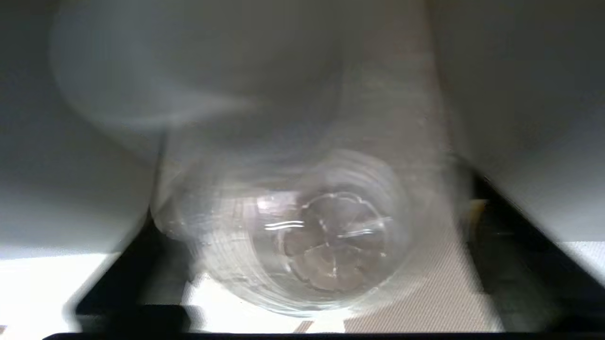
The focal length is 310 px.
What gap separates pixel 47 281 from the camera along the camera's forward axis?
21.4cm

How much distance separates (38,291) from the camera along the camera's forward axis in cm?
21.4

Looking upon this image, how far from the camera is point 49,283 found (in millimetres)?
213
